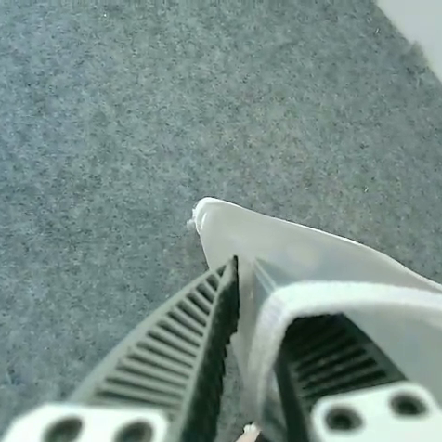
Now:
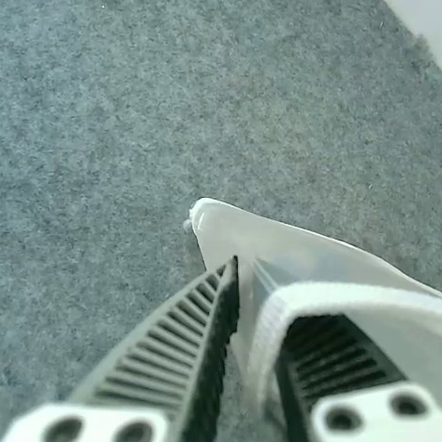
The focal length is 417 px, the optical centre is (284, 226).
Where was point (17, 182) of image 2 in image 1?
[21, 186]
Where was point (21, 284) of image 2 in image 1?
[25, 285]
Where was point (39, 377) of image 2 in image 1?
[42, 376]
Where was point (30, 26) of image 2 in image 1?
[33, 34]
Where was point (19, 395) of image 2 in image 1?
[23, 393]
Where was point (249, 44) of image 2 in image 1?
[247, 50]
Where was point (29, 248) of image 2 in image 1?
[32, 250]
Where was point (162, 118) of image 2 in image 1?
[163, 123]
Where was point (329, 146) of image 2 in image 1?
[325, 150]
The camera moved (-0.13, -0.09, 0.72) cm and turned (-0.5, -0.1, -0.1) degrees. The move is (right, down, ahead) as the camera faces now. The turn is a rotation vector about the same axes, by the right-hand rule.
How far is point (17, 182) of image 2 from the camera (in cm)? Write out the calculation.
Match in image 1: (21, 186)
Lens distortion: small
Without the rotation = (21, 186) rotated by (0.5, 0.1, 0.1) degrees = (22, 182)
Shift in x = 22 − 17 = 5 px, too small to triangulate
Estimated depth ≈ 27.7 cm
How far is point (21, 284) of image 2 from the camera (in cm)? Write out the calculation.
Match in image 1: (25, 285)
Lens distortion: small
Without the rotation = (25, 285) rotated by (0.5, 0.1, 0.1) degrees = (26, 281)
Shift in x = 26 − 21 = 5 px, too small to triangulate
Estimated depth ≈ 25.9 cm
